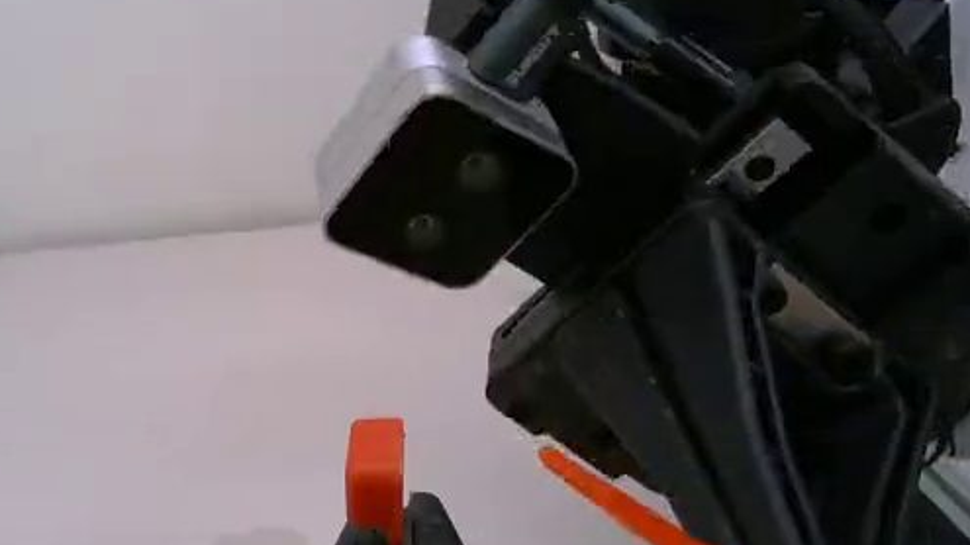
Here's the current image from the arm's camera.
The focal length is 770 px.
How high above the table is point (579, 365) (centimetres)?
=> 30.4 cm.
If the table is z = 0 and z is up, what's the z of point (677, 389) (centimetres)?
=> 31.2 cm.
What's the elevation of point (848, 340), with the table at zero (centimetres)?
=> 31.1 cm.
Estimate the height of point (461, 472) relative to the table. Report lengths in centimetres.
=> 0.0 cm.
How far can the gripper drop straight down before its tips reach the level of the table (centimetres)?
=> 32.5 cm.
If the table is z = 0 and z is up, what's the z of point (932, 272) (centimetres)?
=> 32.0 cm.
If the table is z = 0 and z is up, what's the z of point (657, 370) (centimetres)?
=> 31.2 cm.
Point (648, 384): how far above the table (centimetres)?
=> 31.1 cm.
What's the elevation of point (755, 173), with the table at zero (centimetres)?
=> 33.7 cm.
